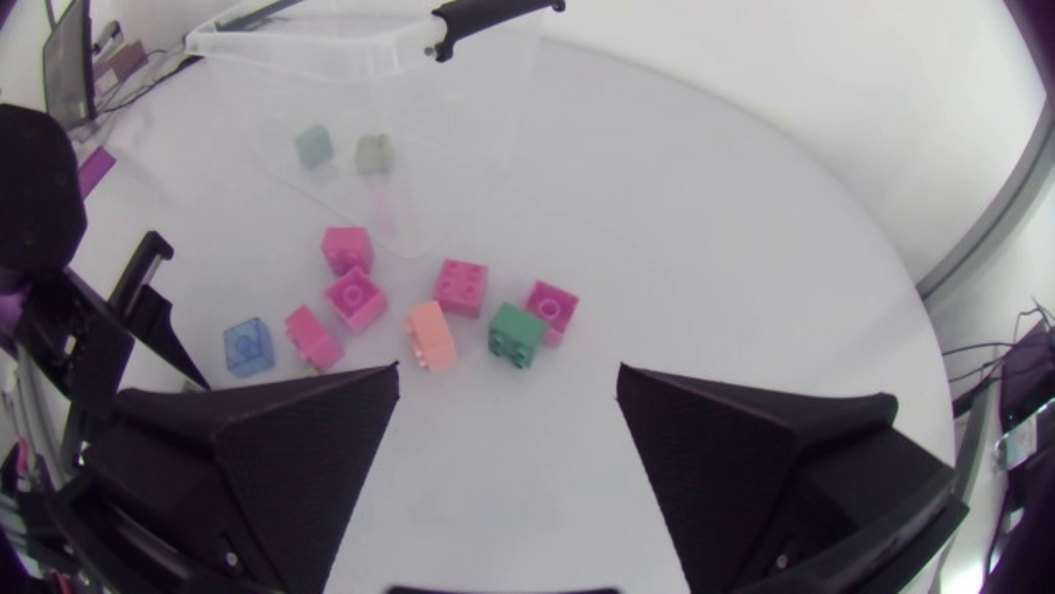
**Question:** How much jaw opening does the green brick located at 518,329 require?
**Answer:** 3.1 cm

